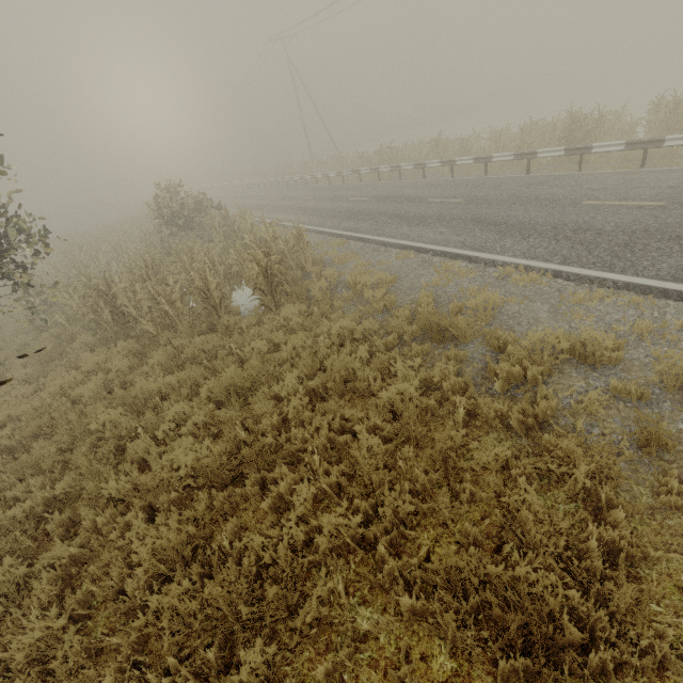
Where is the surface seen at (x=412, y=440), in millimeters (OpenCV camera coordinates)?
(909, 1265, 4375)

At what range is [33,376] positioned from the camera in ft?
29.7

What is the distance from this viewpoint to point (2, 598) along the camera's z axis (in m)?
3.91

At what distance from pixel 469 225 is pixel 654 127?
396 inches

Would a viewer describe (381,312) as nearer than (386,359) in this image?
No

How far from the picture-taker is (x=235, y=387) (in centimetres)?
656

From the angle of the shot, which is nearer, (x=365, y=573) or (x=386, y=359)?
(x=365, y=573)

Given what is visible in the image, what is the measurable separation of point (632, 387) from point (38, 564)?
7.63 meters

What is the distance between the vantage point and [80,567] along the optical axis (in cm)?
443

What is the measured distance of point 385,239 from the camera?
11430mm

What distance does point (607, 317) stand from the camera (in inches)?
221

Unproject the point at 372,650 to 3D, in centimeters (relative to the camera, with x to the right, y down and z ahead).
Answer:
(28, 273, 302)

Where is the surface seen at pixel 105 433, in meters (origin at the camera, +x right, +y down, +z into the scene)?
(-4.49, 1.75, 6.48)

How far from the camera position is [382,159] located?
2278 cm

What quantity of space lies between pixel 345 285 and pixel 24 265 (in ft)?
26.1

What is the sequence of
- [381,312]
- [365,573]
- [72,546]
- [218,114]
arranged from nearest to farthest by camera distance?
1. [365,573]
2. [72,546]
3. [381,312]
4. [218,114]

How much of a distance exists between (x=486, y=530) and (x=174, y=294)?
30.0ft

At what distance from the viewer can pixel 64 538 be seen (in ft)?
15.8

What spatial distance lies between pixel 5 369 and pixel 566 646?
590 inches

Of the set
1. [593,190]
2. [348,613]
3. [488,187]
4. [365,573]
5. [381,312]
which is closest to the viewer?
[348,613]

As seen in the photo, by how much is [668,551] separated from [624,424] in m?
1.36

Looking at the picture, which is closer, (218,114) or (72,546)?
(72,546)
